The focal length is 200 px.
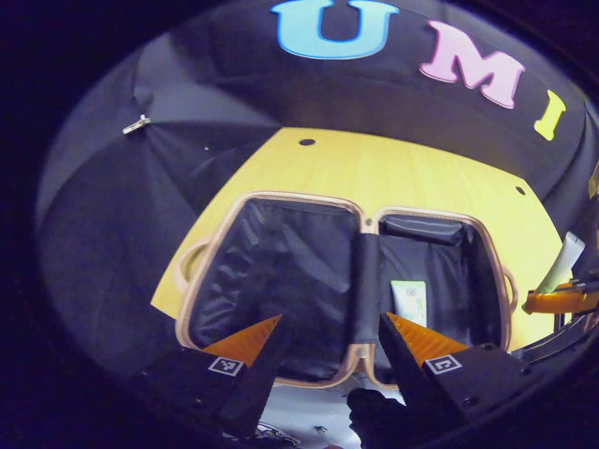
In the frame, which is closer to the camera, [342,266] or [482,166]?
[342,266]

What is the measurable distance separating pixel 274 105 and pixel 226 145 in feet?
0.763

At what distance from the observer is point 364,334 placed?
17.9 centimetres

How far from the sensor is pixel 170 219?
55.1cm

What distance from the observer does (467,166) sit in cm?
51.1

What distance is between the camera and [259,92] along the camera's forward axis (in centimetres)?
53.4

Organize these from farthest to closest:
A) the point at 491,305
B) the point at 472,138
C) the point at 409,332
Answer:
the point at 472,138
the point at 491,305
the point at 409,332

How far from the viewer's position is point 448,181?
0.462 meters

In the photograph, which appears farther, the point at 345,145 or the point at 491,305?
the point at 345,145

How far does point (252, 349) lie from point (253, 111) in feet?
2.491

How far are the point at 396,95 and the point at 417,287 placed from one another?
23.07 inches

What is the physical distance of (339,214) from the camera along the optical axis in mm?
326

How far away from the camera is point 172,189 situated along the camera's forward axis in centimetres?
54.6

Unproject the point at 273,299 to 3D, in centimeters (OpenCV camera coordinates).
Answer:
(-3.9, 11.7, 25.9)

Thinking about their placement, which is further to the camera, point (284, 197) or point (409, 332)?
point (284, 197)

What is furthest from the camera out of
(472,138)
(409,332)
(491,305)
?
(472,138)

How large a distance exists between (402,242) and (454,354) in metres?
0.276

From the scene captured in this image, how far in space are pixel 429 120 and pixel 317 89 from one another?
14.61 inches

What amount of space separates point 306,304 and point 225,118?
68.1 cm

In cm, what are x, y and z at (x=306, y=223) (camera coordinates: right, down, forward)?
(1.0, -0.2, 32.6)

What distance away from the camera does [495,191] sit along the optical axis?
1.403 feet

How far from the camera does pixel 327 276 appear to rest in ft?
0.876

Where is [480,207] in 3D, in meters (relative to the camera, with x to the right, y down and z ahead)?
(0.500, -0.058, 0.388)
